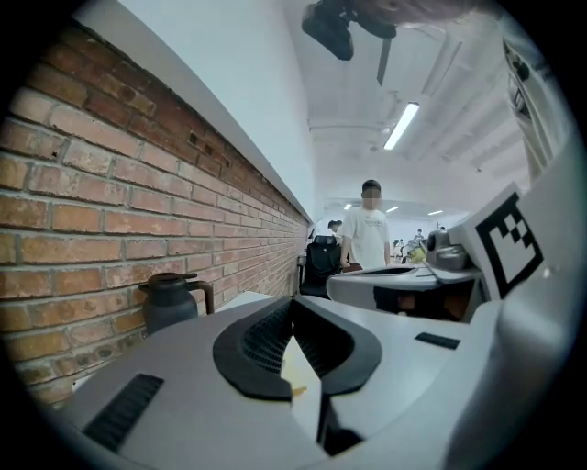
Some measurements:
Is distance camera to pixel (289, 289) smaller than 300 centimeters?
yes
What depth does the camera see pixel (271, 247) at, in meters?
~1.061 meters
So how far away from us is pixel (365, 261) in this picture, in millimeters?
~1129 millimeters
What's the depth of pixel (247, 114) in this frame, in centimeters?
~37.7 centimeters
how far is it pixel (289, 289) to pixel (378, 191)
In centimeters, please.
~155.4 centimeters
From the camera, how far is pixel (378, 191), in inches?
~46.8 inches
